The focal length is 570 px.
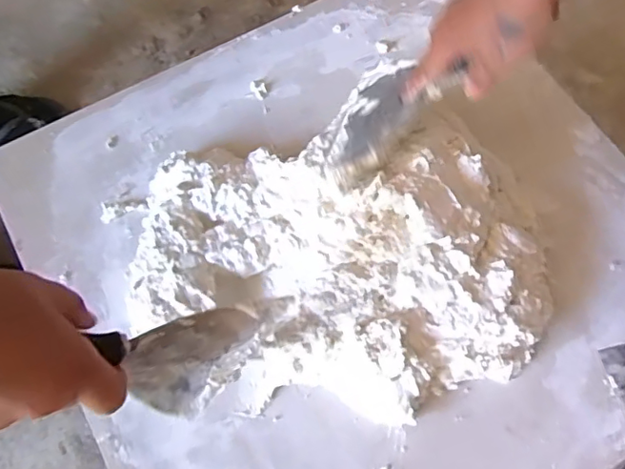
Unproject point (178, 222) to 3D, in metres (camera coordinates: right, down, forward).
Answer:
(-0.129, -0.012, 0.564)

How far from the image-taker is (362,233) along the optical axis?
50.2cm

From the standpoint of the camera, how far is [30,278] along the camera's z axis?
0.330 meters

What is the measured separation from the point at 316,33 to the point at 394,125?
260 mm

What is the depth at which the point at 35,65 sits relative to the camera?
1.095m

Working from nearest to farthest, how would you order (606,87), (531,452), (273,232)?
(531,452) < (273,232) < (606,87)

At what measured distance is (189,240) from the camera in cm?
55.7

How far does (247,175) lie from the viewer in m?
0.573

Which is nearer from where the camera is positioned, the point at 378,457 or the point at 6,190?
the point at 378,457

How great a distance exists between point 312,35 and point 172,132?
199mm

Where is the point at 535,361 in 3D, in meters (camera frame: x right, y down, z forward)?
(0.203, 0.116, 0.506)

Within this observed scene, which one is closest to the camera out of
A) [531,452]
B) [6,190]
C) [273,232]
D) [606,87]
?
[531,452]

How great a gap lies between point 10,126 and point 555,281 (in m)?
0.933

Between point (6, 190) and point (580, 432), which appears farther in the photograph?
point (6, 190)

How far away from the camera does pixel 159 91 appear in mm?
654

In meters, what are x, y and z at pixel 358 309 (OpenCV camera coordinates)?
(0.040, 0.064, 0.489)

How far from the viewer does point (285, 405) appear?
515mm

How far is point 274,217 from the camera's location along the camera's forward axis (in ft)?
1.802

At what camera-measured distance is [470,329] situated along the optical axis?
471 millimetres

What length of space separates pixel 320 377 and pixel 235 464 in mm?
104

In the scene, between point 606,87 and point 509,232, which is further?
point 606,87

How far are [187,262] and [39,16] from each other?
87.4 centimetres

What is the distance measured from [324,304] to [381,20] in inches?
14.56
